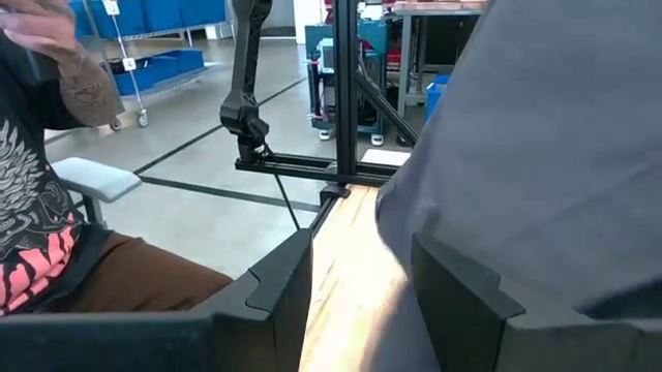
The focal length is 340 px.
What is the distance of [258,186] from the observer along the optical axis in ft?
7.36

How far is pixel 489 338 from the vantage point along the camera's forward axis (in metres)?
0.06

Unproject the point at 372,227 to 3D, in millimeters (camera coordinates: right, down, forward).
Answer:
(73, 71, 600)

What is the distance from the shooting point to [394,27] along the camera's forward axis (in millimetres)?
2511

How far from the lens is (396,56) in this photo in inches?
102.75

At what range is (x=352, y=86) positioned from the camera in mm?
633

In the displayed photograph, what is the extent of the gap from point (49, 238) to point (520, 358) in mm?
722

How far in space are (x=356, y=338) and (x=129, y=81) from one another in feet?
12.42

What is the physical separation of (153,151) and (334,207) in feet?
8.75

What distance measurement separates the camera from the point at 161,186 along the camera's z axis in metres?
2.30

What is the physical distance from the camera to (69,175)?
676 mm

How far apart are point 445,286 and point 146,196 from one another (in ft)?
8.00

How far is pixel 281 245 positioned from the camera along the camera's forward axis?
0.297 ft

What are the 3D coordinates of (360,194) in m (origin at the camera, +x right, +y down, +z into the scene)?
(0.059, 0.014, 0.702)

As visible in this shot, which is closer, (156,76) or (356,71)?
(356,71)

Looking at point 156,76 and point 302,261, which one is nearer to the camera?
point 302,261

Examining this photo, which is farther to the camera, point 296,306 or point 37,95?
point 37,95
